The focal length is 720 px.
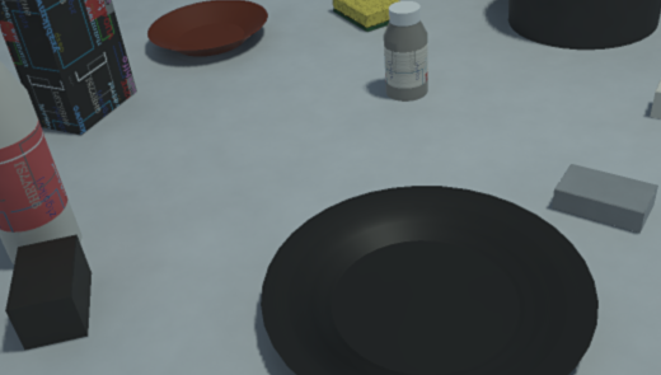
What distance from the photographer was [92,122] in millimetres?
749

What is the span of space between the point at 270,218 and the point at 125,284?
0.424 ft

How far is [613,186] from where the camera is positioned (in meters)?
0.562

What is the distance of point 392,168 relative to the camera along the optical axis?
2.106 feet

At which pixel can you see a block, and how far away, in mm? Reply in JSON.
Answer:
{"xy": [605, 197], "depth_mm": 552}

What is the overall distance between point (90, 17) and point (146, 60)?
15.6 centimetres

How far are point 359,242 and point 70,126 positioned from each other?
36.2cm

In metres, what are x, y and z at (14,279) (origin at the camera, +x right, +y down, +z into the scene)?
(-0.225, 0.065, 0.502)

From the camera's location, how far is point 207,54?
0.856m

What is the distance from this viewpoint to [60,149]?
0.721 metres

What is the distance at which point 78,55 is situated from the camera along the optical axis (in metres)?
0.712

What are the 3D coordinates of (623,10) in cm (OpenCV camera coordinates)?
(30.5, -18.4, 75.9)

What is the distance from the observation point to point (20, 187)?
1.732 ft

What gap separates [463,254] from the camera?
53.8 cm
